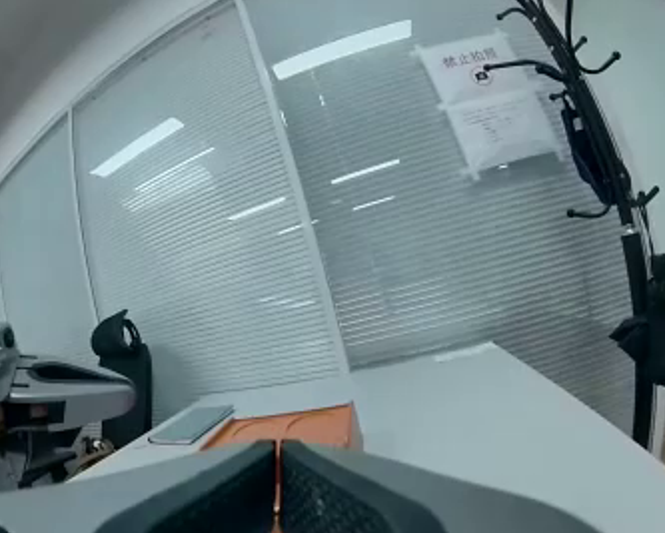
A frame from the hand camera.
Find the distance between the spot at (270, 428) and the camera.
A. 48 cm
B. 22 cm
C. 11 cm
A
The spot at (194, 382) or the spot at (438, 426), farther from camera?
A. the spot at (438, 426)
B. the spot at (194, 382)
B
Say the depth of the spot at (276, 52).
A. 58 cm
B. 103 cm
B
